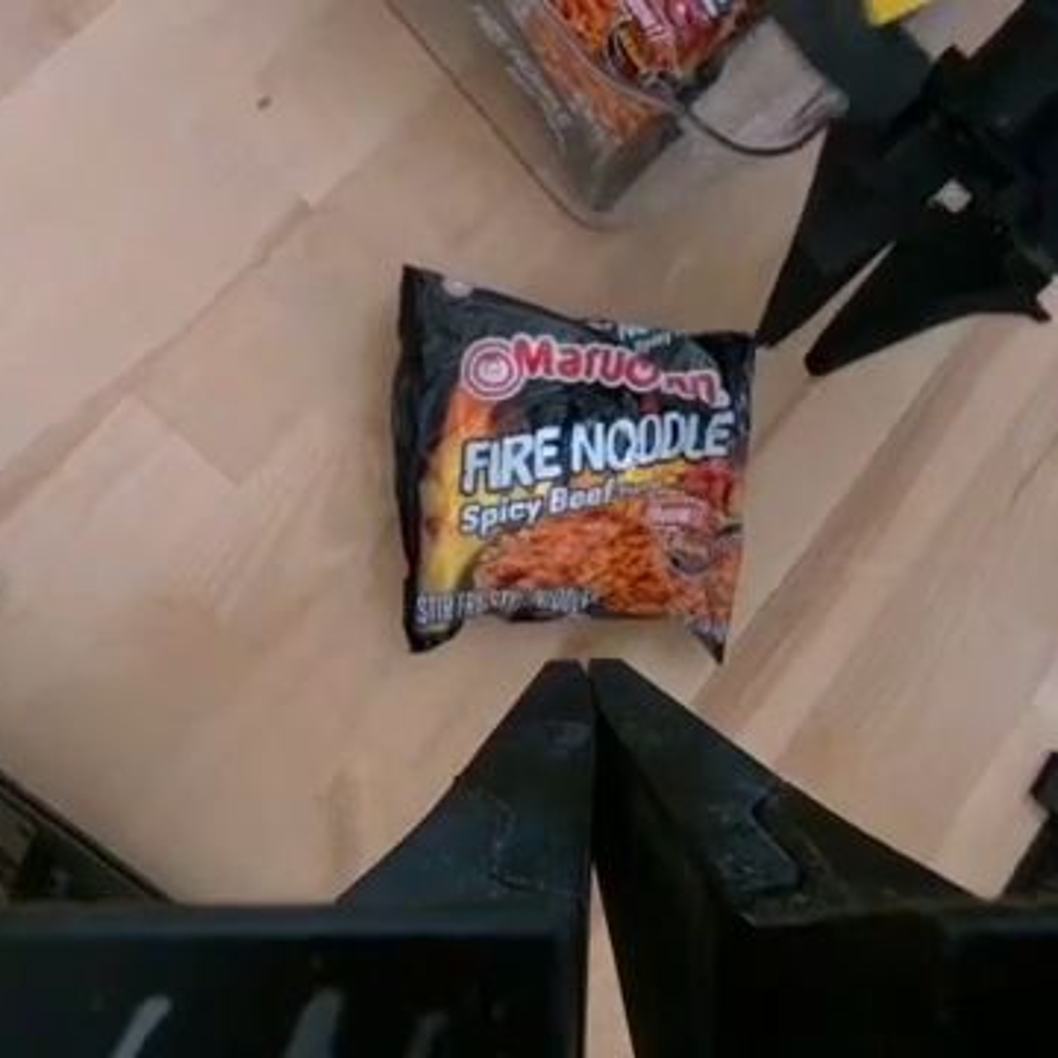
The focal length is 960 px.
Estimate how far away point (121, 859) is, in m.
0.31
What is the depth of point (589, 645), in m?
0.37
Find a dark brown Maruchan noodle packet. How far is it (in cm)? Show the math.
Location: (571, 421)
Opposite edges: (395, 458), (742, 480)
Apparent span = sqrt((742 - 395)^2 + (480 - 458)^2) = 348 px
Actual span ≈ 12.8 cm
Distance from the camera = focal length * actual span / apparent span = 960 * 12.8 / 348 = 35.3 cm
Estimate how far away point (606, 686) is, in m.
0.09
